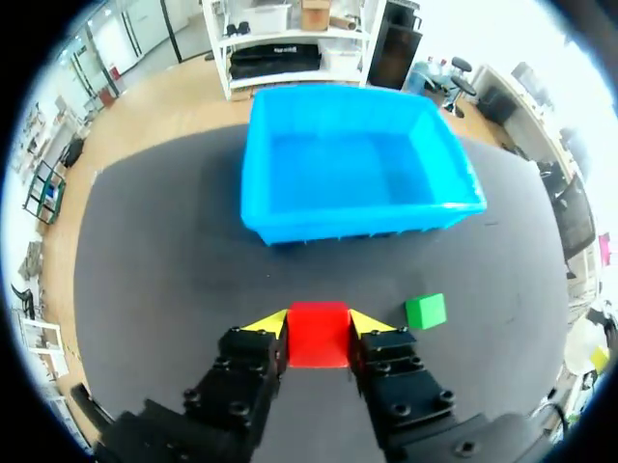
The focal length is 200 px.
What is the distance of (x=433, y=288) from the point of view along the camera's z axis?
0.646 feet

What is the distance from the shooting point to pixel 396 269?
202 millimetres

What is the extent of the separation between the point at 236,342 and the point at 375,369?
0.056 m

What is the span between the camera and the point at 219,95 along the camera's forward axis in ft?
4.248

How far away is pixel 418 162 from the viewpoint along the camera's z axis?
0.246m

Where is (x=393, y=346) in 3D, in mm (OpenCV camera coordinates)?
(29, 43, 67)

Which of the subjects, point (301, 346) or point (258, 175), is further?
point (258, 175)

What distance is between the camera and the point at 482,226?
0.229m

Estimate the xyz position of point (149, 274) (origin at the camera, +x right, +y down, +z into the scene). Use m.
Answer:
(-0.201, 0.046, 0.176)

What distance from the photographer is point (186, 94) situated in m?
1.308

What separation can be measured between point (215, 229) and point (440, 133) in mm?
291

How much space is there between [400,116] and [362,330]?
26.7cm

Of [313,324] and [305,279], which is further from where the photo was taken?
[305,279]

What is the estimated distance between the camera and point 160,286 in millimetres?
173

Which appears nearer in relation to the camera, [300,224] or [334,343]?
[334,343]

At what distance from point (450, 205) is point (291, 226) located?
0.136 meters

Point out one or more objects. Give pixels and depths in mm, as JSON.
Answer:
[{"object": "red cube", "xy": [318, 340], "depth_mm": 97}, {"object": "box", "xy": [357, 220], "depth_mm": 144}]

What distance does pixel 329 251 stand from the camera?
8.01 inches
